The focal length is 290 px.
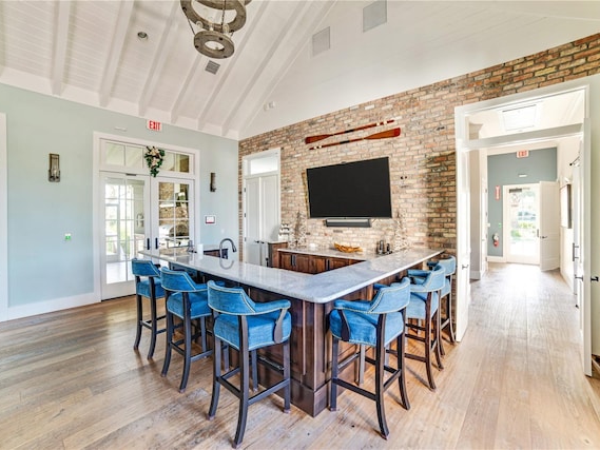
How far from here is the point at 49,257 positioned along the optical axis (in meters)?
4.55

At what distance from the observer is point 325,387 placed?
2.13 metres

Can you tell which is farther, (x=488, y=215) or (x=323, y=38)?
(x=488, y=215)

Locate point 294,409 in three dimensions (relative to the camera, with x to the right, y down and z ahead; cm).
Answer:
(-3, 136, 213)

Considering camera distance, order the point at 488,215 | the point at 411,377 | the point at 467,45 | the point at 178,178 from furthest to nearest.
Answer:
the point at 488,215, the point at 178,178, the point at 467,45, the point at 411,377

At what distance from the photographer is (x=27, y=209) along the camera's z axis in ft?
14.3

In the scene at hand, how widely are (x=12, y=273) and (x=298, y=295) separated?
4.75 meters

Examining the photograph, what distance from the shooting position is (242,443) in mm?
1837

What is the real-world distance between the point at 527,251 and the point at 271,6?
896 centimetres

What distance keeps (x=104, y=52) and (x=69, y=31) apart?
44 centimetres

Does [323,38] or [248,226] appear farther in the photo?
[248,226]

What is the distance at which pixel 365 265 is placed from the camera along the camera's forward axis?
2839 millimetres

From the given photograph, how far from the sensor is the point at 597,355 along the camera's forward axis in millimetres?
2738

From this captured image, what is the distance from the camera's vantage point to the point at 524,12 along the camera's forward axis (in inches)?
122

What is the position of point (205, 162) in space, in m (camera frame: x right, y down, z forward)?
(-2.02, -1.34, 6.30)

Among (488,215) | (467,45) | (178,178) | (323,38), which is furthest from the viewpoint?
(488,215)

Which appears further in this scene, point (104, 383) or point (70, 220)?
point (70, 220)

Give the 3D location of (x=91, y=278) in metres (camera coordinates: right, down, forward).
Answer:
(-3.43, 0.89, 4.93)

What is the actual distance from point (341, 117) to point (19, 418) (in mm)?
4998

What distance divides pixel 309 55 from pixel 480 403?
558cm

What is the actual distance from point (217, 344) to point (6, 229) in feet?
13.5

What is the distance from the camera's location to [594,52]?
9.11 ft

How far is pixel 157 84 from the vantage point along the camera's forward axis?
510 cm
